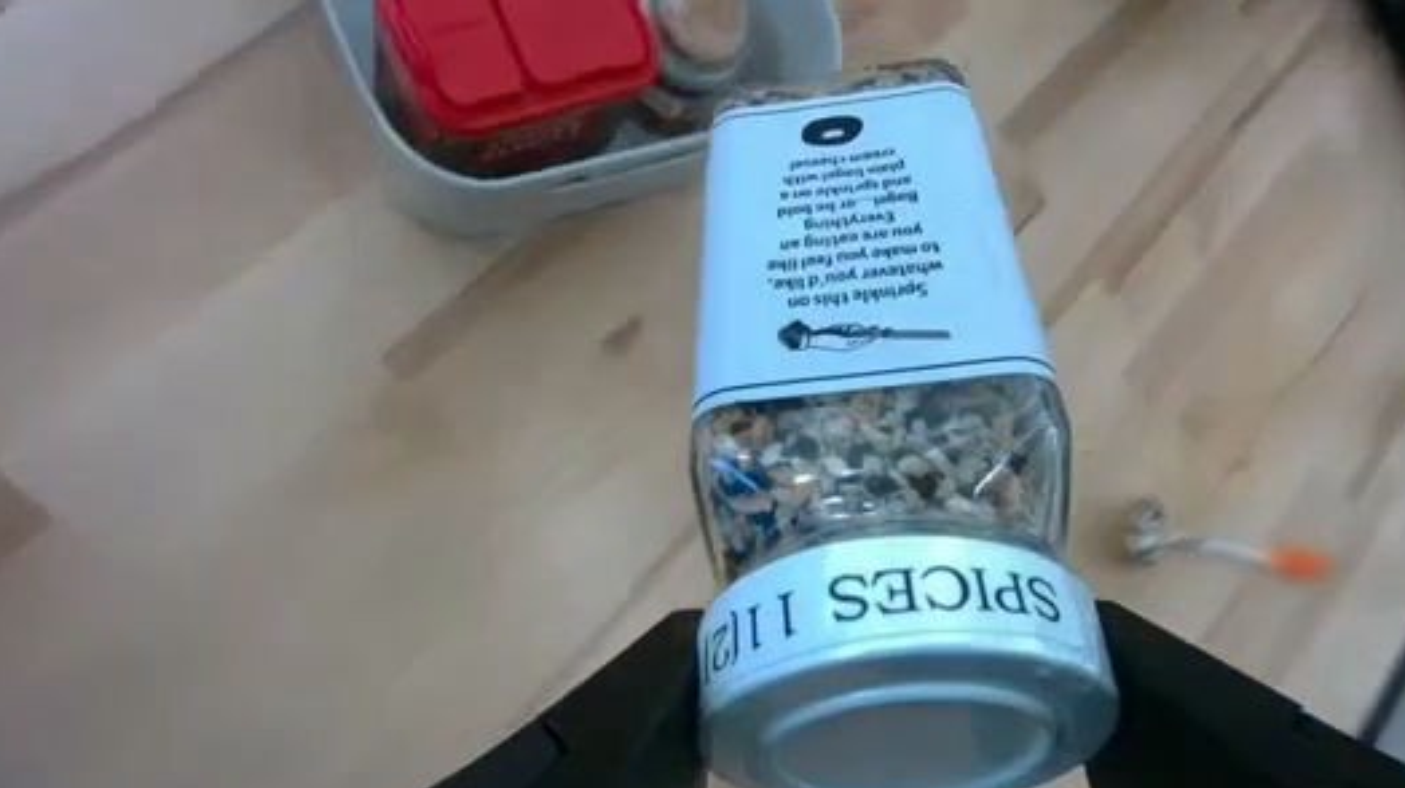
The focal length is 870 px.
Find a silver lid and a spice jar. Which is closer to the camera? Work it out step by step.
Silver lid: at (744, 682), depth ≈ 8.0 cm
Spice jar: at (864, 296), depth ≈ 10.3 cm
Compare the depths: 8.0 < 10.3
Closer to the camera: silver lid
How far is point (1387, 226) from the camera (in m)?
0.525
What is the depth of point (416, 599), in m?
0.289
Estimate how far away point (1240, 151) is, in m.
0.467
